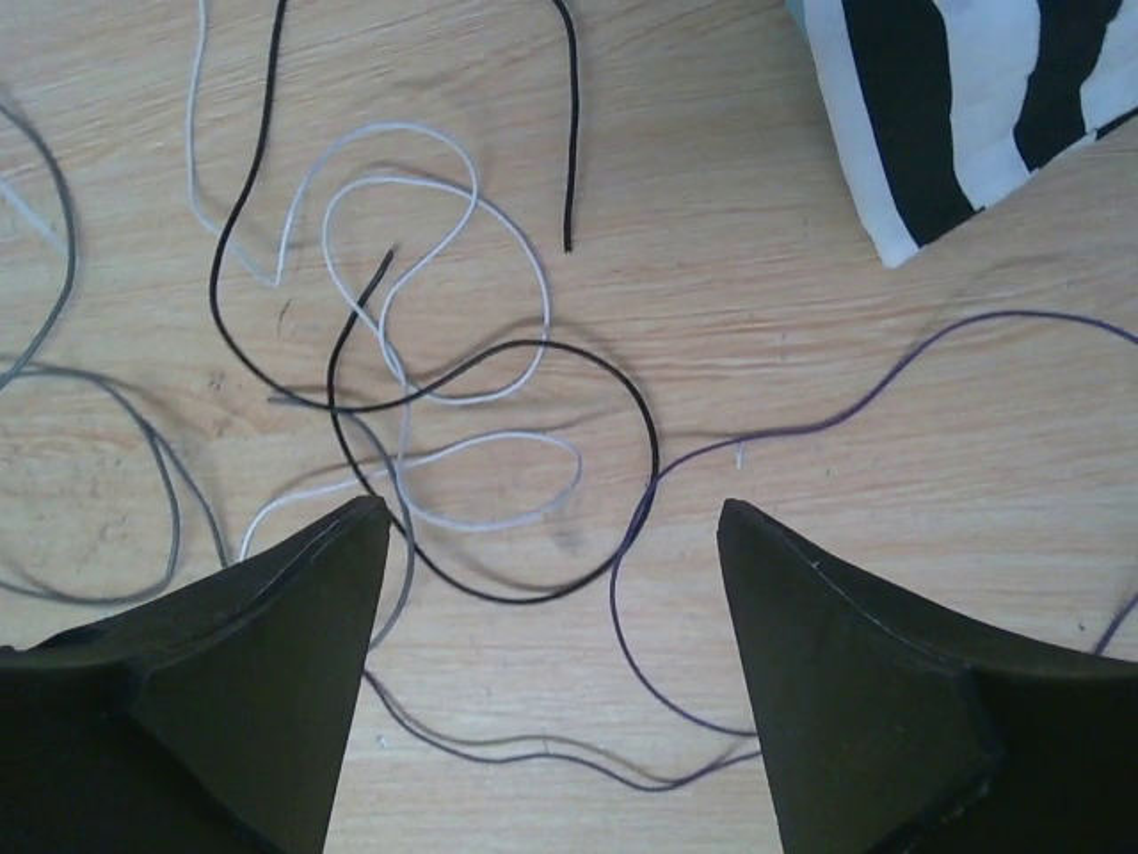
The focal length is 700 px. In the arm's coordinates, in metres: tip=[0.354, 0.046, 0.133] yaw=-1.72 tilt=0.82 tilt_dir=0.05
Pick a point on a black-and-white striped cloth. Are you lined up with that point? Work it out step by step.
Black-and-white striped cloth: pixel (953, 96)
Spot straight below the gripper: (628, 454)
Offset right in the picture ≈ 0.093 m
Offset up in the picture ≈ 0.101 m
Picture right, in the arm's axes = (cos(yaw), sin(yaw)) = (cos(-1.72), sin(-1.72)) = (-0.149, -0.989)
Picture up, in the arm's axes = (-sin(yaw), cos(yaw)) = (0.989, -0.149)
Move = offset right × picture right + offset up × picture up = 0.093 × (-0.149, -0.989) + 0.101 × (0.989, -0.149) = (0.086, -0.107) m
New position = tip + move = (0.354, 0.046) + (0.086, -0.107) = (0.440, -0.061) m
Distance to move = √(0.086² + (-0.107)²) = 0.137 m
Lined up (within 0.02 m)? 0.137 ≥ 0.02, so no
